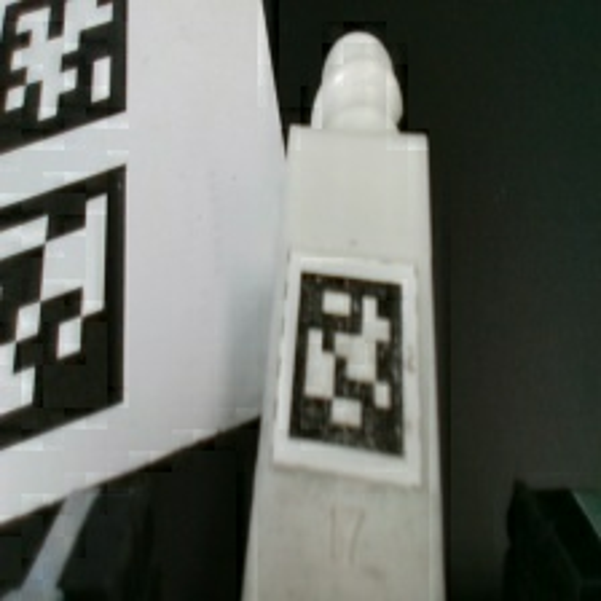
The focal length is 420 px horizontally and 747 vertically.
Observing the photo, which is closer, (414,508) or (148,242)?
(414,508)

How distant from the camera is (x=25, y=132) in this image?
5.59 inches

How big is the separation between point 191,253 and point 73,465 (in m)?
0.04

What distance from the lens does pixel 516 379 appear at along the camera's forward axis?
0.10m

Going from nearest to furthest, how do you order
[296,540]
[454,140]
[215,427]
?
[296,540] < [215,427] < [454,140]

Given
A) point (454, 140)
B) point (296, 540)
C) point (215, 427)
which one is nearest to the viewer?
point (296, 540)

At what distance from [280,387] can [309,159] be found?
31 mm

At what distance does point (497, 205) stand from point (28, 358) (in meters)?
0.13

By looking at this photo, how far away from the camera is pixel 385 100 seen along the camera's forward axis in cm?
10.6

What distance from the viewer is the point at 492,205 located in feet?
0.40

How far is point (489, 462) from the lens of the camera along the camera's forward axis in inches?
3.88

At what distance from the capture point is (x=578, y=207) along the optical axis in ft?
0.40

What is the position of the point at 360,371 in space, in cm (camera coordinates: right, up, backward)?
(1.0, -0.8, -7.5)

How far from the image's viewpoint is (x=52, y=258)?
0.408 feet

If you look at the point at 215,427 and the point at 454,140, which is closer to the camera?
the point at 215,427

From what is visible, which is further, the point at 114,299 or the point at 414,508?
the point at 114,299

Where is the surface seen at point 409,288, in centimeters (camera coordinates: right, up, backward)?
(2.0, 0.1, -8.0)

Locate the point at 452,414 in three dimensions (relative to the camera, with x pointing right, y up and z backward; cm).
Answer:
(3.6, -1.6, -10.3)

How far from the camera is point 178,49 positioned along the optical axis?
152mm

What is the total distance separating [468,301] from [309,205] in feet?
0.17

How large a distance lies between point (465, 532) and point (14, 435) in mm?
110

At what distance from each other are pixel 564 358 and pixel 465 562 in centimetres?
4.1

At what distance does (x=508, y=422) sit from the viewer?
0.10 meters
